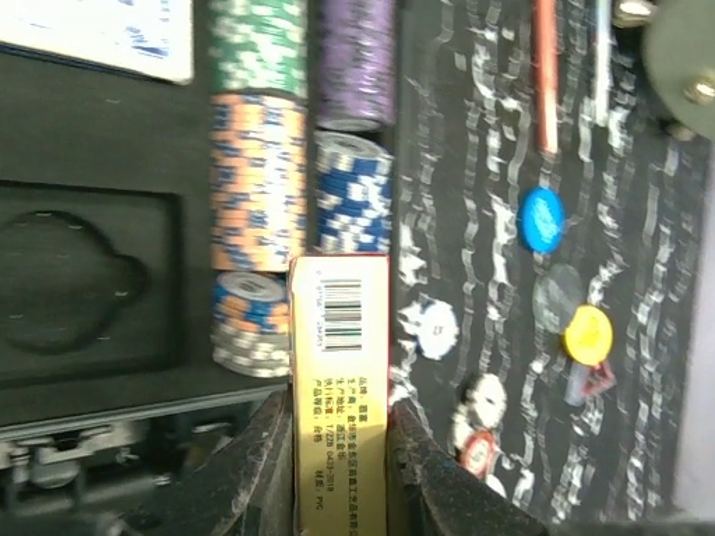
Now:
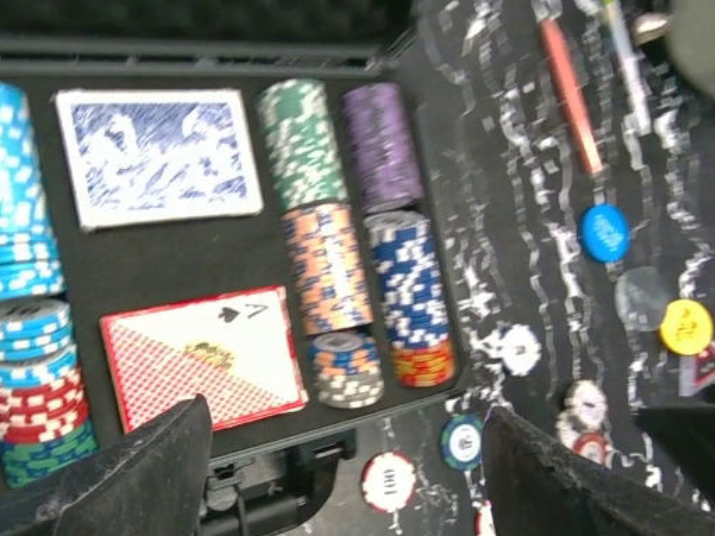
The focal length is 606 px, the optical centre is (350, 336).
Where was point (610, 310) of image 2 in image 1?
[527, 304]
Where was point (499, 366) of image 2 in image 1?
[413, 344]
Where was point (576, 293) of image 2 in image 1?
[502, 279]
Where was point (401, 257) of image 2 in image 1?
[353, 195]
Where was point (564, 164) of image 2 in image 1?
[522, 134]
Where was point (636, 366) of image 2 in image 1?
[537, 367]
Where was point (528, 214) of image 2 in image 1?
[477, 180]
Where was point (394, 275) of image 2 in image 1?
[339, 215]
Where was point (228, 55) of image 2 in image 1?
out of view
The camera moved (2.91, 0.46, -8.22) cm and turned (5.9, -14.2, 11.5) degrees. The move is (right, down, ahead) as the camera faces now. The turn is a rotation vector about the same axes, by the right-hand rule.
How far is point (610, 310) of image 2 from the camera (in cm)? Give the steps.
Same point in image 1: (527, 304)
Lens distortion: small
Corrected for the turn = (527, 304) rotated by (-5.9, 14.2, -11.5) degrees = (700, 312)
Parallax in x = 700 - 610 = 90 px
Pixels from centre = 700 - 350 = 350 px
Depth = (focal length × move right - pixels from centre × move ahead) / parallax = (606 × 2.91 - 350 × (-8.22)) / 90 = (1763.46 - (-2877)) / 90 = 4640.46 / 90 = 51.6 cm
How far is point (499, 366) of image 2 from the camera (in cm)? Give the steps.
Same point in image 1: (413, 344)
Lens distortion: small
Corrected for the turn = (413, 344) rotated by (-5.9, 14.2, -11.5) degrees = (579, 380)
Parallax in x = 579 - 499 = 80 px
Pixels from centre = 579 - 350 = 229 px
Depth = (focal length × move right - pixels from centre × move ahead) / parallax = (606 × 2.91 - 229 × (-8.22)) / 80 = (1763.46 - (-1882.38)) / 80 = 3645.84 / 80 = 45.6 cm
